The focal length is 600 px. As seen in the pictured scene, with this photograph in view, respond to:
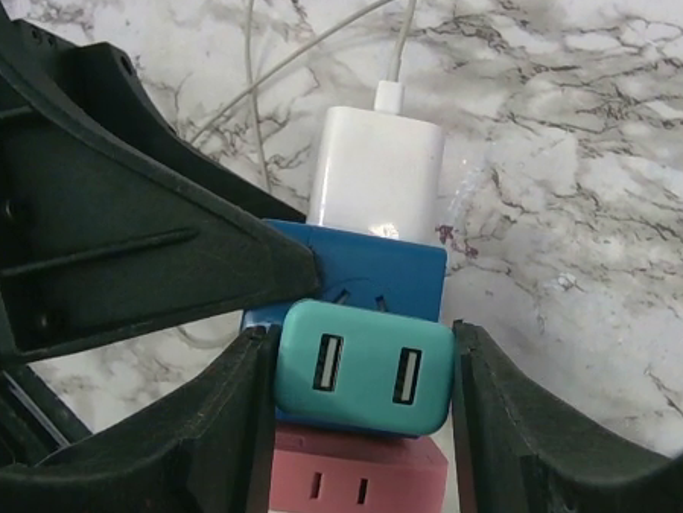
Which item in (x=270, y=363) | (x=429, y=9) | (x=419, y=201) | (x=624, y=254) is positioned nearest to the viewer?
(x=270, y=363)

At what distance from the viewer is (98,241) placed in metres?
0.167

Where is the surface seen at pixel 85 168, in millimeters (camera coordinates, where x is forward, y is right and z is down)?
(164, -67, -23)

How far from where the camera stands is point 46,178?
0.541ft

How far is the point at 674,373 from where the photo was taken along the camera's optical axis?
222mm

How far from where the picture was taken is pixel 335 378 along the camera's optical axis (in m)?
0.129

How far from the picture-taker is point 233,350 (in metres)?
0.127

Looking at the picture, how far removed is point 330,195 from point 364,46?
16.6 centimetres

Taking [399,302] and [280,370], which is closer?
[280,370]

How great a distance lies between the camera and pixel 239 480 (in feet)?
0.335

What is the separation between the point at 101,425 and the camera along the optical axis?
1.243 ft

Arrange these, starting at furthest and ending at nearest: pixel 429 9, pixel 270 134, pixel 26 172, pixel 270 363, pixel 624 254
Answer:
pixel 270 134 → pixel 429 9 → pixel 624 254 → pixel 26 172 → pixel 270 363

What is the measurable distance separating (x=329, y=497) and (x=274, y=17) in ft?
0.969

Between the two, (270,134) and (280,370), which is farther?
(270,134)

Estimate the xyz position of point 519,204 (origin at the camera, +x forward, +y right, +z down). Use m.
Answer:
(0.267, 0.081, -0.024)

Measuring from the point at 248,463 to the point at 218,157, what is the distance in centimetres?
28.4

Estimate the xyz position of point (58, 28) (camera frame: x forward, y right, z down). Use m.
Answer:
(0.482, -0.218, -0.176)

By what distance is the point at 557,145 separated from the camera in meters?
0.262

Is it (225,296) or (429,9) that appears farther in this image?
(429,9)

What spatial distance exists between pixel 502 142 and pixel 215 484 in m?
0.227

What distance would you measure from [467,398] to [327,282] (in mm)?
72

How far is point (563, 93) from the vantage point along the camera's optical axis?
26.5 cm

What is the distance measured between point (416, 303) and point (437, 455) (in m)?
0.045
